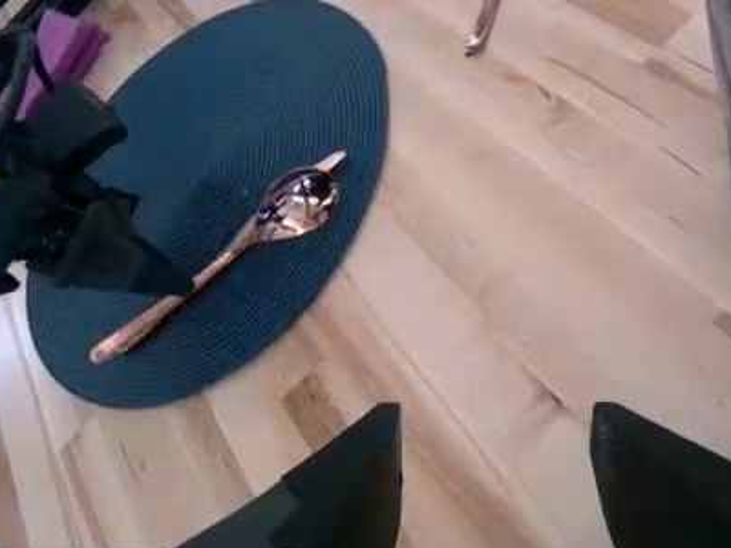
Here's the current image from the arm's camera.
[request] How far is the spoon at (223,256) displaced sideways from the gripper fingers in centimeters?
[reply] 17.7 centimeters left
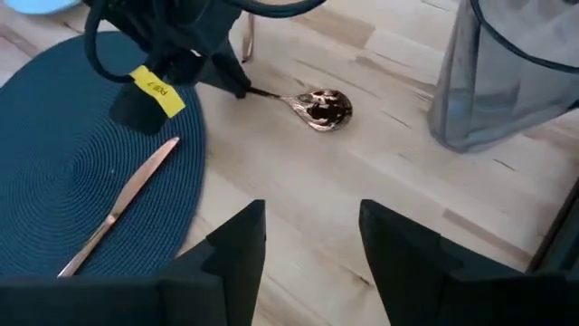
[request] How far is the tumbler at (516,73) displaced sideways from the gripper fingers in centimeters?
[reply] 9.2 centimeters right
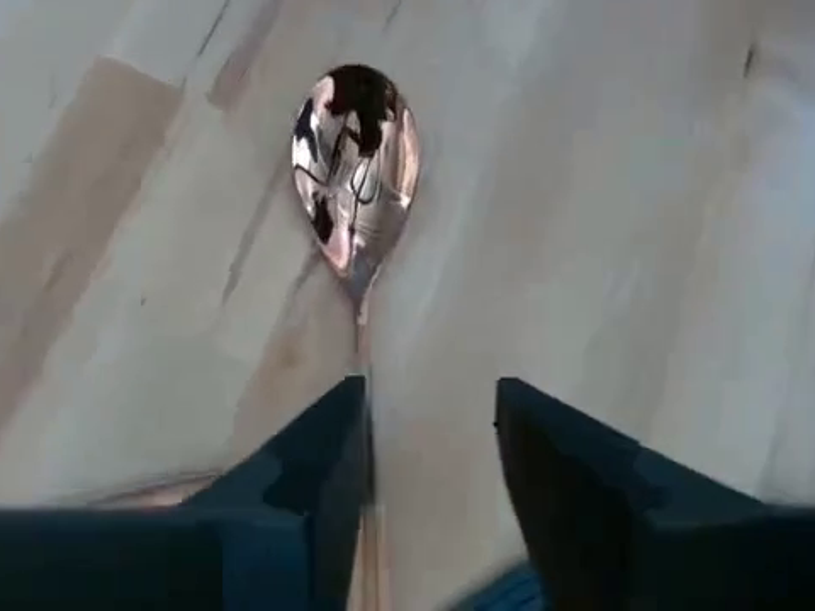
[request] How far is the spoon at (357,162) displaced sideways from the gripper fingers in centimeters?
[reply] 2.1 centimeters left
